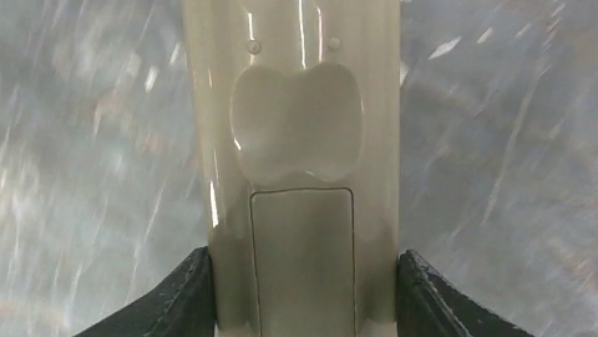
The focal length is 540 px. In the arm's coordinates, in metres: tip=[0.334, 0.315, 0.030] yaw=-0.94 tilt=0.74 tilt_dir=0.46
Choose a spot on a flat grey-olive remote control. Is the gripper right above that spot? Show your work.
Flat grey-olive remote control: at (299, 185)
Where the gripper would land: (309, 259)
Gap right in the picture ~ -0.005 m
Gap up in the picture ~ 0.024 m
Picture right, in the arm's axes = (cos(yaw), sin(yaw)) = (cos(-0.94), sin(-0.94)) = (0.590, -0.808)
Picture up, in the arm's axes = (-sin(yaw), cos(yaw)) = (0.808, 0.590)
Move = gap right * picture right + gap up * picture up = -0.005 * (0.590, -0.808) + 0.024 * (0.808, 0.590) = (0.016, 0.018) m
New position = tip + move = (0.334, 0.315) + (0.016, 0.018) = (0.350, 0.333) m
Distance to move = sqrt(0.016**2 + 0.018**2) = 0.024 m
Lined up (within 0.02 m)? 0.024 >= 0.02, so no
